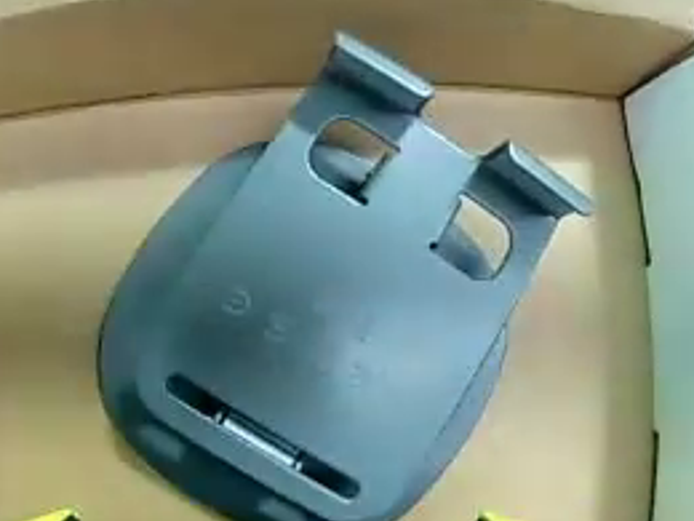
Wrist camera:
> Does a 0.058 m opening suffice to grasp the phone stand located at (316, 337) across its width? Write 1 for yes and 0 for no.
0
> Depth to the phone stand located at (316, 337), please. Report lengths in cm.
10.1
